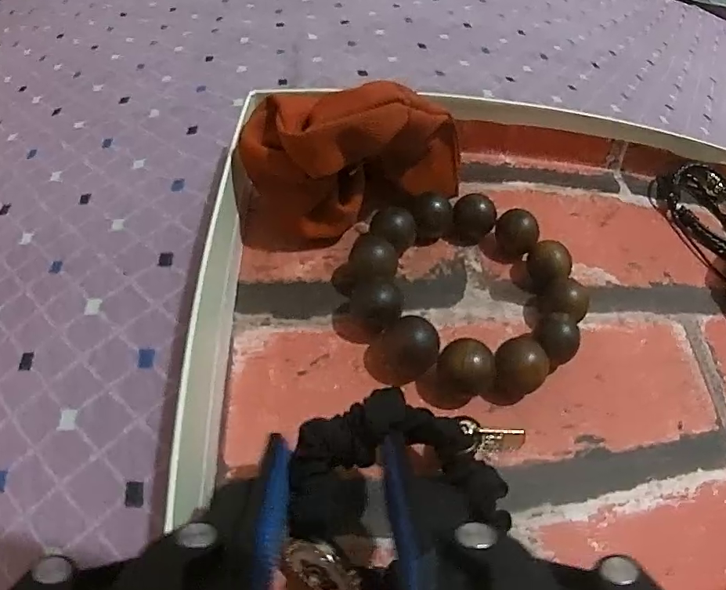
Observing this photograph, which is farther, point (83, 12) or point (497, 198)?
point (83, 12)

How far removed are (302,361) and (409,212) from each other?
0.254 feet

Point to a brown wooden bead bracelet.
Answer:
[461, 298]

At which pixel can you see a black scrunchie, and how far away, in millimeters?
[386,414], 138 millimeters

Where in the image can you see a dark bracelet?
(704, 204)

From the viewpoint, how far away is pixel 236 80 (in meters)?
0.298

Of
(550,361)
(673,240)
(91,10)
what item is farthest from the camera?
(91,10)

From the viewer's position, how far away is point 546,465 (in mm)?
150

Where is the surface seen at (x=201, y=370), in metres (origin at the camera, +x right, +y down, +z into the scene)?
(-0.047, 0.022, 0.135)

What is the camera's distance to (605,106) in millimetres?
311

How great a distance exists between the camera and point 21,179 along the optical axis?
0.227 metres

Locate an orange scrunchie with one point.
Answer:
(347, 157)

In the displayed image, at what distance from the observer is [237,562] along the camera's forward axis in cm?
7.1

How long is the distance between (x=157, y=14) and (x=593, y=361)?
1.567 ft

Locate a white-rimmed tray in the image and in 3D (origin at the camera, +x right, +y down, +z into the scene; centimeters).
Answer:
(205, 305), at (-4.9, 0.3, 14.6)

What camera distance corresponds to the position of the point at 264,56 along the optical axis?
1.054ft

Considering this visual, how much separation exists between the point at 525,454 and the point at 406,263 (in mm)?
91

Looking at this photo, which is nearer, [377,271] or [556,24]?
[377,271]

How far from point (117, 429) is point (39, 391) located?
40 millimetres

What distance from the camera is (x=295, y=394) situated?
0.161 m

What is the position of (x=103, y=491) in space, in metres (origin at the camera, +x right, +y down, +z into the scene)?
(-0.084, 0.064, 0.132)

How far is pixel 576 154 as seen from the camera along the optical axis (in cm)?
25.5
